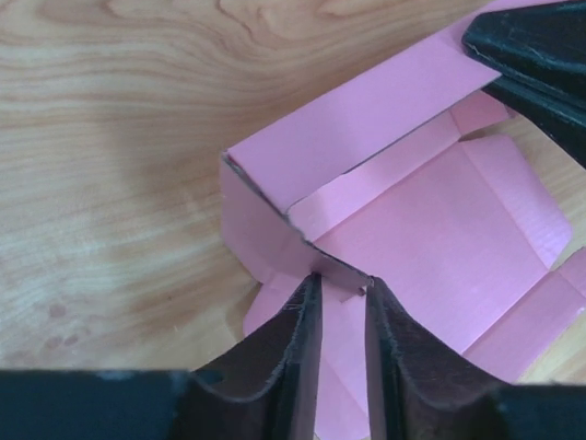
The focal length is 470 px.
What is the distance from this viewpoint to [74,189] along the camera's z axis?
0.175 meters

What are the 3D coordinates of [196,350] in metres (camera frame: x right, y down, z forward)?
(-0.037, 0.051, 0.189)

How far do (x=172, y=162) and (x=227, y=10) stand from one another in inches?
2.55

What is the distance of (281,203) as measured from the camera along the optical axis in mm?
116

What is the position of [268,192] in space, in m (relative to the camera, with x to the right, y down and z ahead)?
(-0.006, -0.007, 0.118)

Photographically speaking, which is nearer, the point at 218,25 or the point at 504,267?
the point at 218,25

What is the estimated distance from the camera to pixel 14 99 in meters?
0.170

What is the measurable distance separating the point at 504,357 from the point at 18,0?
244 mm

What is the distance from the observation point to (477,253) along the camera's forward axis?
0.720ft

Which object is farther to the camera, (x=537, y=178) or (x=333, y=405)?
(x=537, y=178)

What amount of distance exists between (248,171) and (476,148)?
14.8 centimetres

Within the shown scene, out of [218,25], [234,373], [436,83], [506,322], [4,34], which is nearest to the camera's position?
[234,373]

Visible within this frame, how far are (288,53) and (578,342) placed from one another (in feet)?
0.750

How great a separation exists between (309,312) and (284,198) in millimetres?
29

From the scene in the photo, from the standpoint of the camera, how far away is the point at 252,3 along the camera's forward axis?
19.6cm

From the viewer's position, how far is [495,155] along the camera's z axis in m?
0.229

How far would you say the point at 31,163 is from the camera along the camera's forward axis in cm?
17.1

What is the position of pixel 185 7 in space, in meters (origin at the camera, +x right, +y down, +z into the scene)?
(-0.040, -0.081, 0.187)

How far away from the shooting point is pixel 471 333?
21.5cm

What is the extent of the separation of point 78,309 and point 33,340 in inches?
0.67

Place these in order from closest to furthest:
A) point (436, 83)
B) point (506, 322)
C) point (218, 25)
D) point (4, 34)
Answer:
1. point (436, 83)
2. point (4, 34)
3. point (218, 25)
4. point (506, 322)

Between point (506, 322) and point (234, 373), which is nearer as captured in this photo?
point (234, 373)

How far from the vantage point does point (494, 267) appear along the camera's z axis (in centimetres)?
22.1
